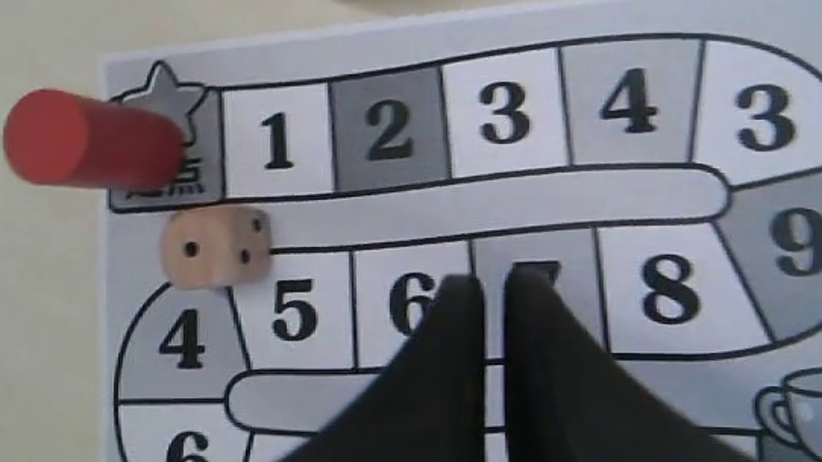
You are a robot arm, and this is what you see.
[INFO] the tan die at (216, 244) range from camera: 27 cm.
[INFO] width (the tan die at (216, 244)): 4 cm.
